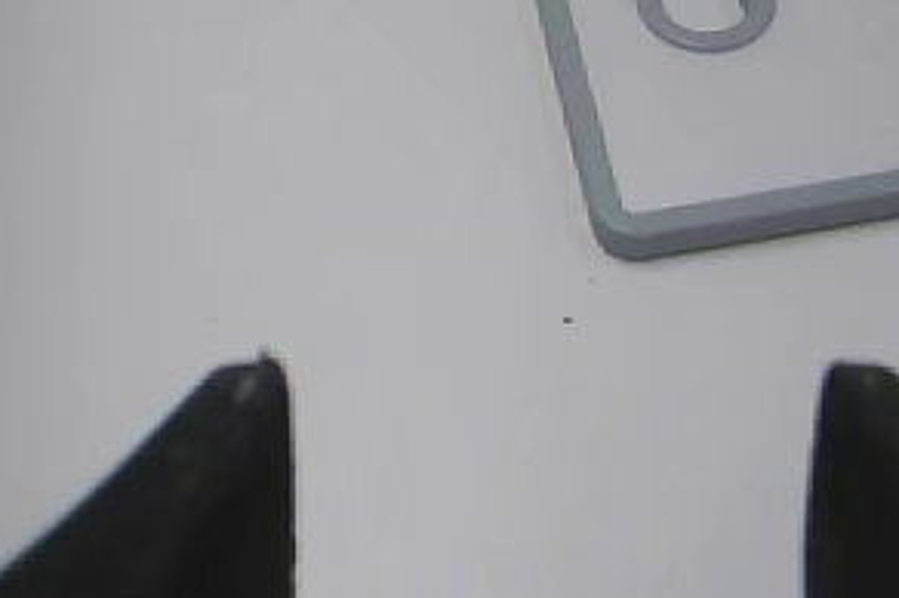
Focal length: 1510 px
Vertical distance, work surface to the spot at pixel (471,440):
0 millimeters
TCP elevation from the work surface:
220 millimeters
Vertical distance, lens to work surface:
334 millimeters
